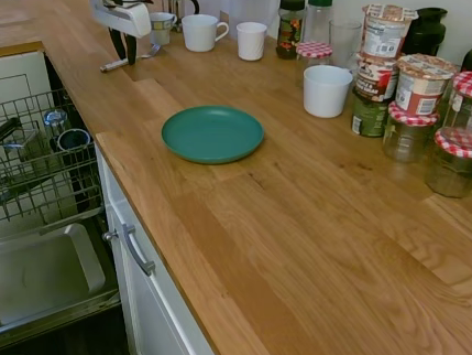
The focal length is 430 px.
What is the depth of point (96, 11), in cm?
111.0
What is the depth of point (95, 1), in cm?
108.9
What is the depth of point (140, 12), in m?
1.007
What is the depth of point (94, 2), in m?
1.096
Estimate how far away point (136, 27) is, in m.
1.011
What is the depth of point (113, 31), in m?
1.114
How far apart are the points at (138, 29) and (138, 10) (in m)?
0.043
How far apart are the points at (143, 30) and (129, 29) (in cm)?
4.1
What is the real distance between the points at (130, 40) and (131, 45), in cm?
1.7
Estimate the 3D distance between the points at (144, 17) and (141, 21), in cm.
1.4
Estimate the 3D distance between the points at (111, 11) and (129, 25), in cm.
7.1
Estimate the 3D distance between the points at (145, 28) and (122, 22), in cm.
6.5
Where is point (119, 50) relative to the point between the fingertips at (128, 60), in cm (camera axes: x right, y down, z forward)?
-2.3, -2.6, -0.6
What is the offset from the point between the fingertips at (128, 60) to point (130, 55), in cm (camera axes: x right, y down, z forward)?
1.3, -0.4, -3.9
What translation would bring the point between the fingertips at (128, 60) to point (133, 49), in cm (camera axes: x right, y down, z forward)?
2.4, -1.9, -5.0
